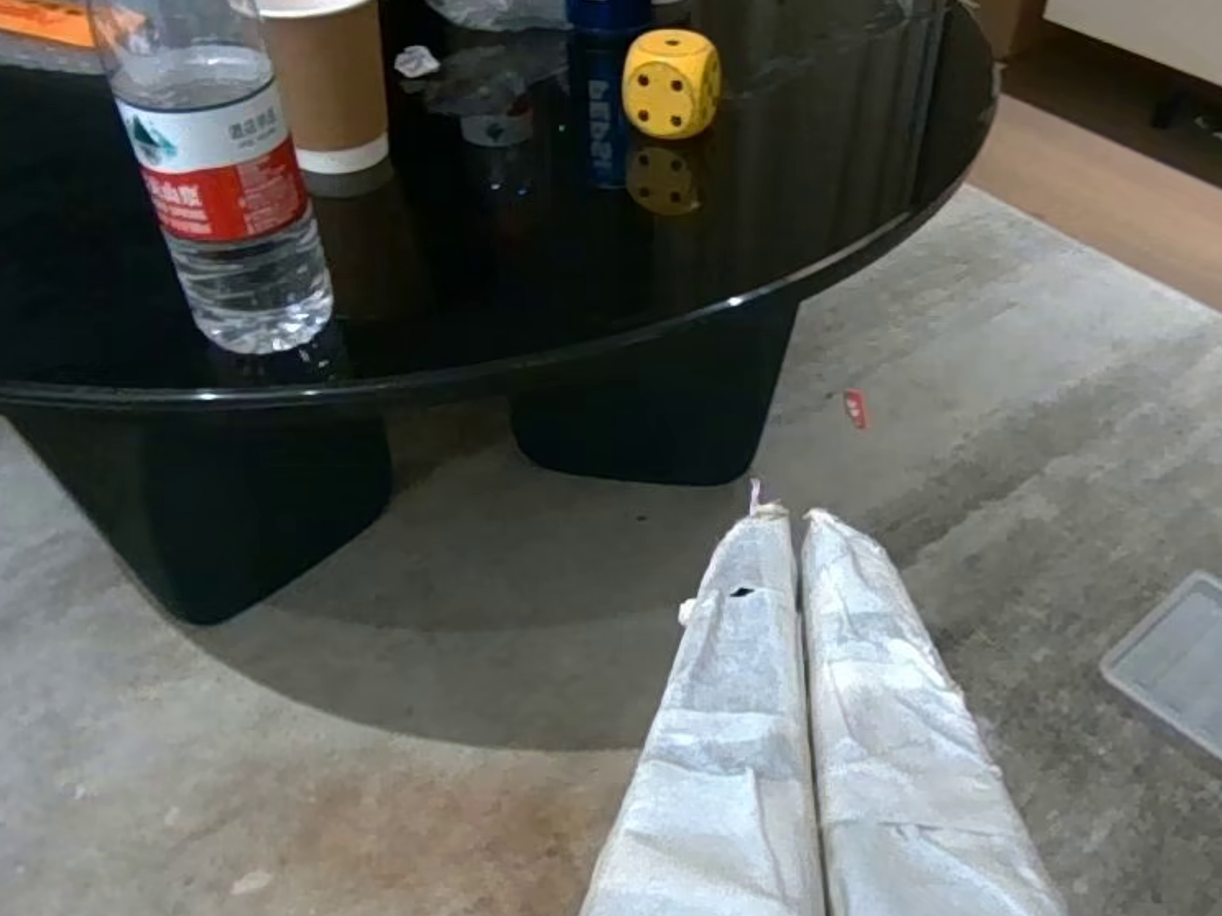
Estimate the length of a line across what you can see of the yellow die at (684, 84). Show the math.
True size ≈ 5.8 cm
Edge pixels: (624, 79), (719, 88)
Size in pixels = √((719 − 624)² + (88 − 79)²) = 95 px
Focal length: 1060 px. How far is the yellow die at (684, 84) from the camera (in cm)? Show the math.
Depth = focal length × true size / size in pixels = 1060 × 5.8 / 95 = 64.7 cm
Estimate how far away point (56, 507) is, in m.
1.04
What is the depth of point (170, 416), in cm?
48.4
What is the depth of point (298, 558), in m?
0.97
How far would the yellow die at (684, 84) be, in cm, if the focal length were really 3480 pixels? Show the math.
Depth = focal length × true size / size in pixels = 3480 × 5.8 / 95 = 212.5 cm
